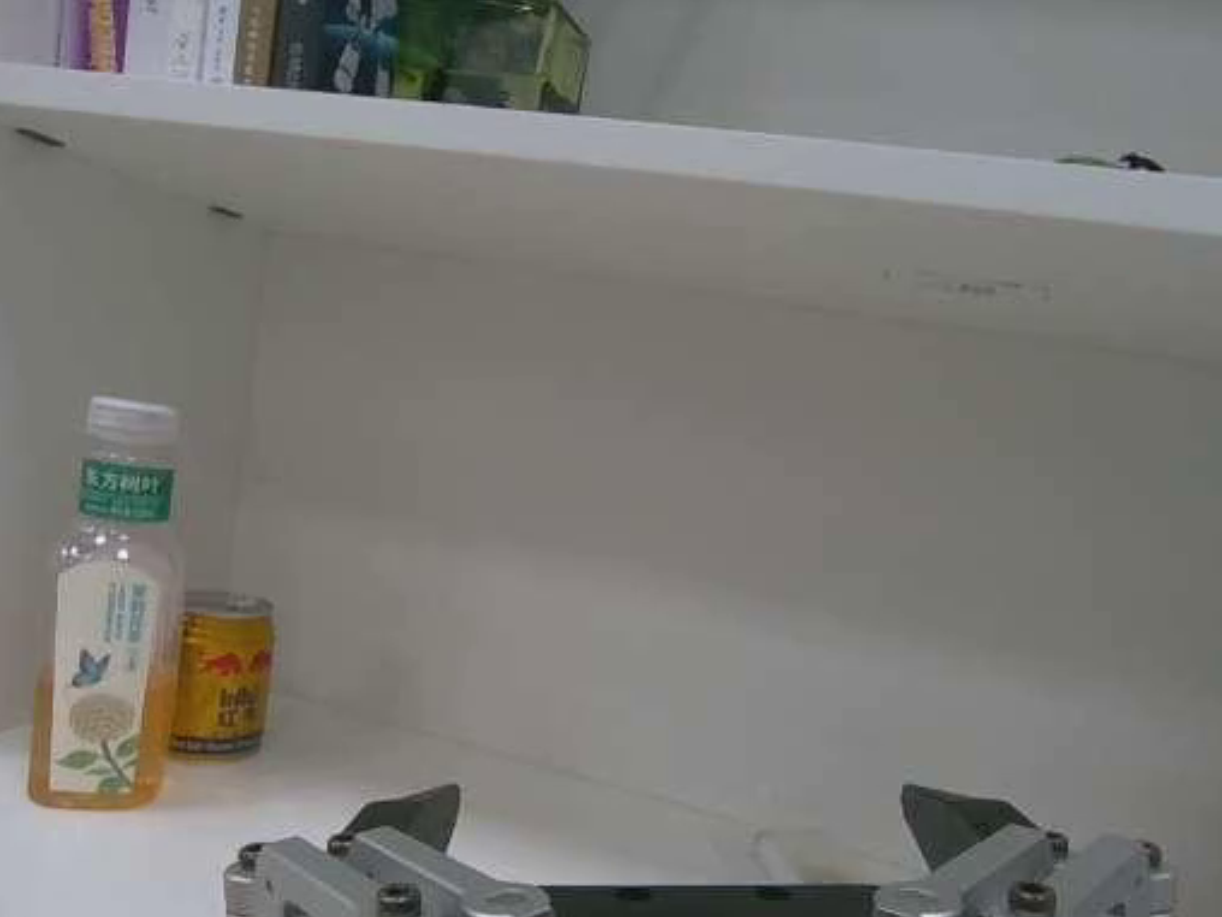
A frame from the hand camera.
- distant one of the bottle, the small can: the small can
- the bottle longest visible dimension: 20 cm
